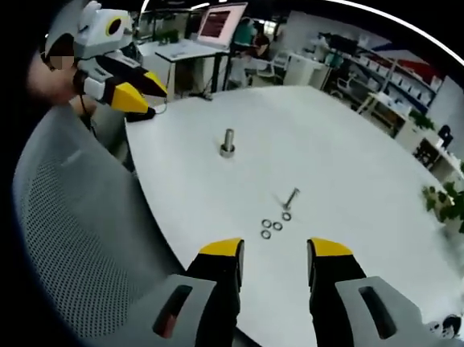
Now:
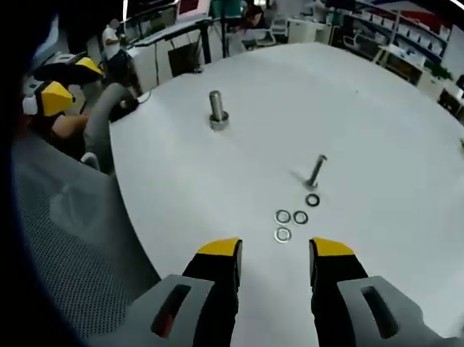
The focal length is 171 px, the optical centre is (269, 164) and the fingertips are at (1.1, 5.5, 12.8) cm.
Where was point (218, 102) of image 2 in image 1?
[230, 138]
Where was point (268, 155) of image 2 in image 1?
[260, 182]
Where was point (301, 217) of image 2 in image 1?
[278, 226]
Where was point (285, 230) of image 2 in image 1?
[267, 232]
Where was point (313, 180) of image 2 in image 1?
[288, 204]
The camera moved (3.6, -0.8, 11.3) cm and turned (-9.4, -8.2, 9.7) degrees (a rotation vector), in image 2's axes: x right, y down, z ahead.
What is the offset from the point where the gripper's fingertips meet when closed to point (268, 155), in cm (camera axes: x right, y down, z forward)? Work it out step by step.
Match in image 1: (260, 182)
Lens distortion: small
Without the rotation = (260, 182) rotated by (9.4, 8.2, -9.7) degrees = (285, 153)
Disparity in x = 285 − 268 = 17 px
Pixels from centre = 285 − 269 = 16 px
Depth = (focal length × move right − pixels from centre × move ahead) ÷ disparity = (171 × 3.6 − 16 × 11.3) ÷ 17 = (615.6 − 180.8) ÷ 17 = 434.8 ÷ 17 = 25.6 cm
Right of the camera = (x − centre x) × depth ÷ focal length = (268 − 269) × 25.6 ÷ 171 = -0.1 cm
Down from the camera = (y − centre y) × depth ÷ focal length = (155 − 164) × 25.6 ÷ 171 = -1.3 cm
From the fingertips = (right, down, depth) − fingertips = (-0.1, -1.3, 25.6) − (1.1, 5.5, 12.8) = (-1.2, -6.8, 12.8) cm
Between the fingers? no
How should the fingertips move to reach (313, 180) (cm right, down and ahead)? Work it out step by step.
Match in image 1: (288, 204)
Lens distortion: too large to triangulate
Depth ≈ 20.6 cm
Right of the camera ≈ 5.5 cm
Down from the camera ≈ 2.0 cm
From the fingertips = (right, down, depth) − fingertips = (5.5, 2.0, 20.6) − (1.1, 5.5, 12.8) = (4.4, -3.5, 7.8) cm
Between the fingers? no
